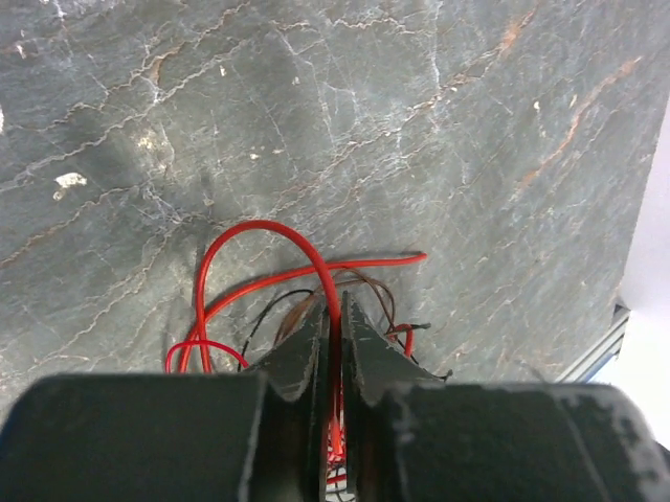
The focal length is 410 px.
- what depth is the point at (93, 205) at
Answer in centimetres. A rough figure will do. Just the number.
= 14
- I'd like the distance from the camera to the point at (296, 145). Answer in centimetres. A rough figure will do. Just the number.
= 17
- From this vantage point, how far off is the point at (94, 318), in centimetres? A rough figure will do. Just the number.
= 15
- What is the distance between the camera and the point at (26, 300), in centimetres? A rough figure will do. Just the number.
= 13
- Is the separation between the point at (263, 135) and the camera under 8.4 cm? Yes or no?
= no
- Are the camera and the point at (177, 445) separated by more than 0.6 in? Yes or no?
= yes
